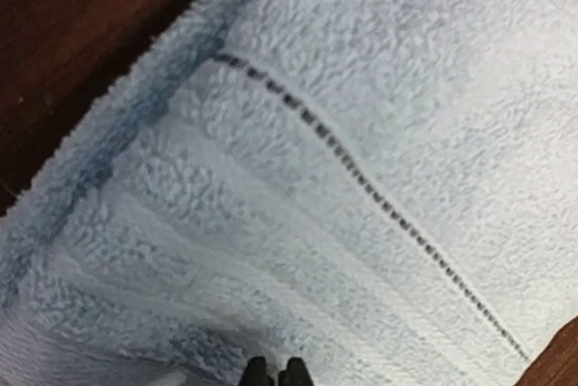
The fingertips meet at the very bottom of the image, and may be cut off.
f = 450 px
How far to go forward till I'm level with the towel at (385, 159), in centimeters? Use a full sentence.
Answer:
The approach-axis offset between the TCP and the towel at (385, 159) is 2.5 centimeters.
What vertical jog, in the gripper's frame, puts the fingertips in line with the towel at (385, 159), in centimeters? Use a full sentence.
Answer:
The TCP, moving up or down in the gripper frame to center on the towel at (385, 159), needs to go 4.4 centimeters up.
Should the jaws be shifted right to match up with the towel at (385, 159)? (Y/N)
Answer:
Y
